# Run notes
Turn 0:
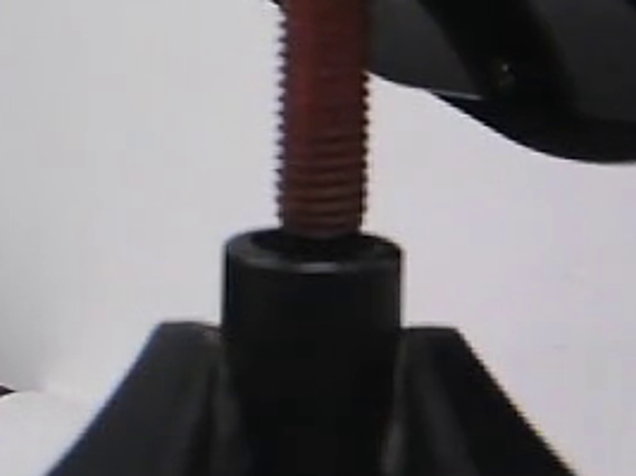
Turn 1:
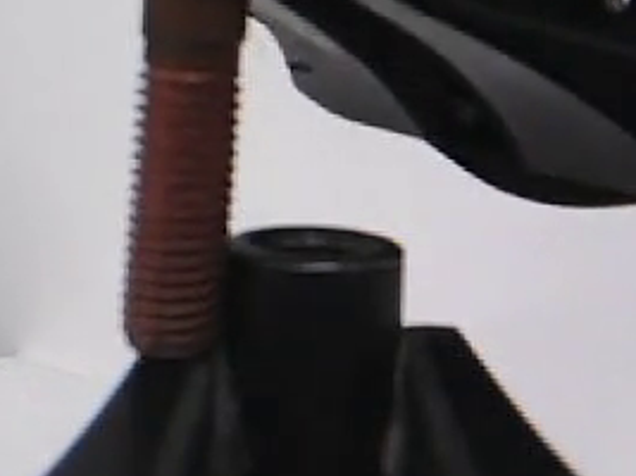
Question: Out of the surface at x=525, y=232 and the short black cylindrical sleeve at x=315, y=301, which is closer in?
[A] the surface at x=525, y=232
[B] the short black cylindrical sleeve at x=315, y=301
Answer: B

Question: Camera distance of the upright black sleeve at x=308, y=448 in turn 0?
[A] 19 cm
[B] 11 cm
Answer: B

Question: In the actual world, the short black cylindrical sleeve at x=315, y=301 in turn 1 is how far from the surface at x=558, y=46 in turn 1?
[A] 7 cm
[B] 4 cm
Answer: B

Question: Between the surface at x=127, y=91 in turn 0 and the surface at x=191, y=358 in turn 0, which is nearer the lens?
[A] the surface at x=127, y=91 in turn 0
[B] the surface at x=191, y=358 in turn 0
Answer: B

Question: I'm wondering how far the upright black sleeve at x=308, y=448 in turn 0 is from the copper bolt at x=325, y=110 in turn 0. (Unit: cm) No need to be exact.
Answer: 3 cm

